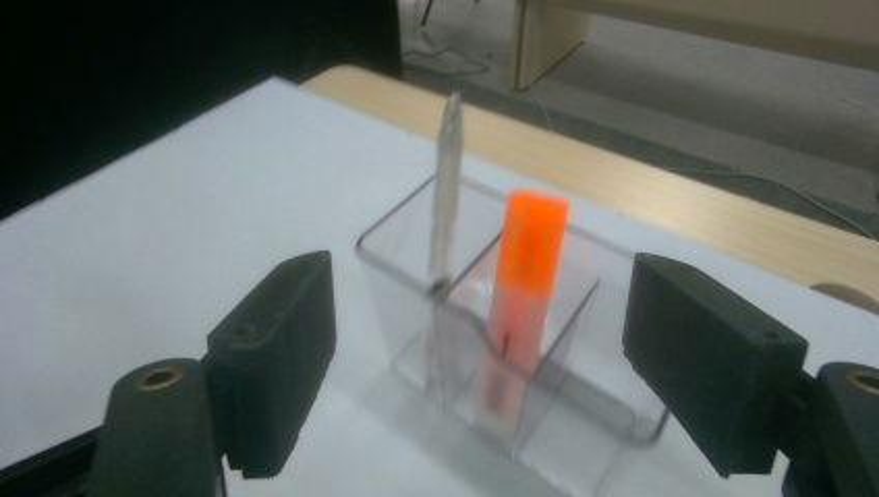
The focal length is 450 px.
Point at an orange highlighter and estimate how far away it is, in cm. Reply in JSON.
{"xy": [523, 288], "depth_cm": 18.9}
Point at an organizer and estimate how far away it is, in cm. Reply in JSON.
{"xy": [581, 413], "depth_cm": 15.0}
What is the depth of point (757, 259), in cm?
32.6
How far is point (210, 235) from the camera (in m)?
0.34
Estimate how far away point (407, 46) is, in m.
2.06
